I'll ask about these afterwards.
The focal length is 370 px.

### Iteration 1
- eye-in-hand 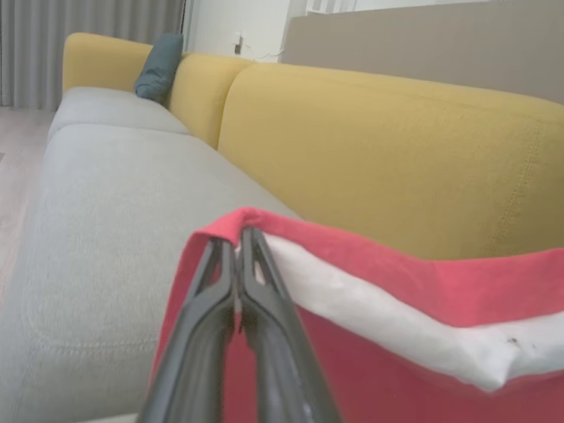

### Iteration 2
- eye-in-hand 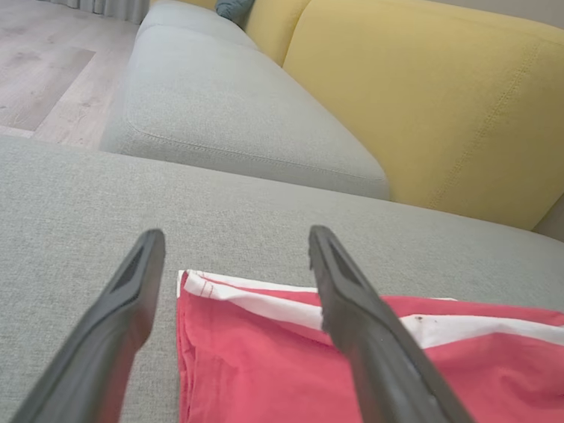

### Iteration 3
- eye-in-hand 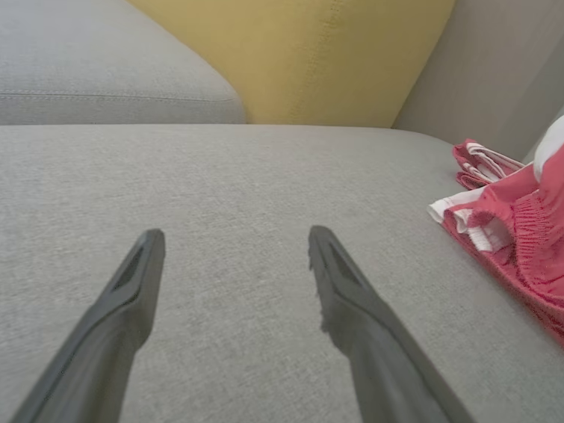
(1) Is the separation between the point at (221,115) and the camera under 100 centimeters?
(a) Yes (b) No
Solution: a
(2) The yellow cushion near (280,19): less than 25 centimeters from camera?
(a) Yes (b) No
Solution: b
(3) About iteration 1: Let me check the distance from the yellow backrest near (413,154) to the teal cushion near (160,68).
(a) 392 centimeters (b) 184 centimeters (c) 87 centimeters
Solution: b
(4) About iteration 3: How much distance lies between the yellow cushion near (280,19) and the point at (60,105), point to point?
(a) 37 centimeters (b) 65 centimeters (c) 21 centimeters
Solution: a
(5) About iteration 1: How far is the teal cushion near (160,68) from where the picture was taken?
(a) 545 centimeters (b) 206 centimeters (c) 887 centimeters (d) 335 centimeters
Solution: b
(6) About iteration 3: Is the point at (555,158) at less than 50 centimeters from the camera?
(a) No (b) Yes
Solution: b
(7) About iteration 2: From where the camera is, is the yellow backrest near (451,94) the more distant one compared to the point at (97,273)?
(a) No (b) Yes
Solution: b
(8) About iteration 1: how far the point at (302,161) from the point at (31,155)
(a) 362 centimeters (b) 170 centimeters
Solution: b
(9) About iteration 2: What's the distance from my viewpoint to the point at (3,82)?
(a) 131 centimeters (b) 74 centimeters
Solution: a
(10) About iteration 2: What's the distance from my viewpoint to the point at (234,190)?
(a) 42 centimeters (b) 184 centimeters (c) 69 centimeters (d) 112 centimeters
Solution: a
